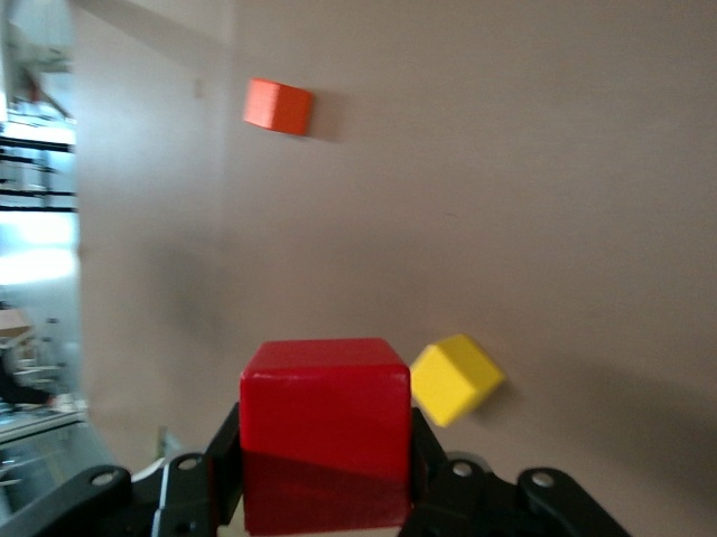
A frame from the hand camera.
<question>Work out which of the surface at (520, 497) and the surface at (610, 317) is closer to the camera.</question>
<answer>the surface at (520, 497)</answer>
<question>For this image, determine the depth of the surface at (428, 182).</question>
<answer>39.0 cm</answer>
<question>Depth to the surface at (672, 391), please.</question>
<answer>27.5 cm</answer>
<question>How far does the camera sit from the surface at (682, 185)?</question>
<answer>26.4 cm</answer>
<question>The surface at (457, 478) — depth?</question>
<answer>10.9 cm</answer>
<question>At what distance from the camera does the surface at (150, 168) appear?</question>
<answer>80.7 cm</answer>
